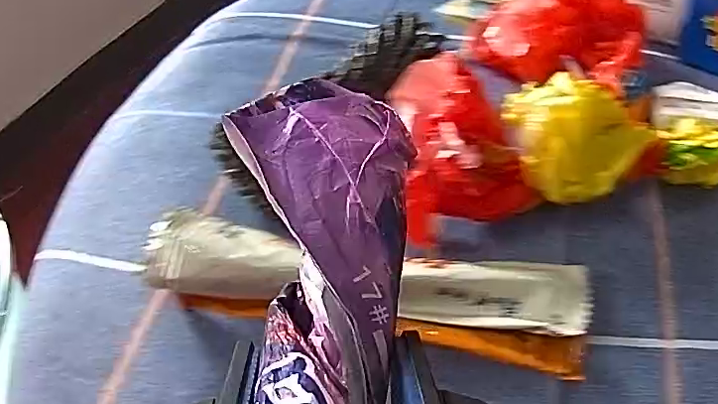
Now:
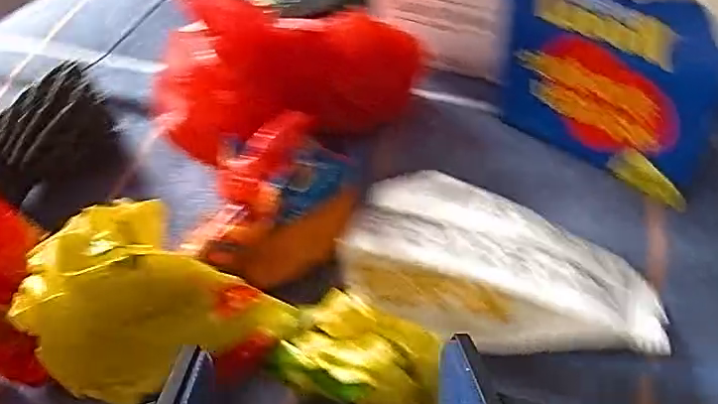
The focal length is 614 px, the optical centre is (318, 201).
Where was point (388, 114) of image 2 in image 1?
hidden
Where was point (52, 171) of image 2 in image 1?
hidden
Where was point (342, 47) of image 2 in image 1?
[612, 8]
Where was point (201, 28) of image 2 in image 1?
out of view
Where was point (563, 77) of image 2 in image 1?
out of view
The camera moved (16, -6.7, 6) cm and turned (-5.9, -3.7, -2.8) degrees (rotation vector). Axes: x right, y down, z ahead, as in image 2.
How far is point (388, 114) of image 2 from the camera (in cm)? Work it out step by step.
Match in image 1: hidden, so can't triangulate
Depth by eye ≈ 20.2 cm
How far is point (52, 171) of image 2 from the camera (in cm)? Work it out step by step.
Match in image 1: hidden, so can't triangulate
Depth by eye ≈ 20.7 cm
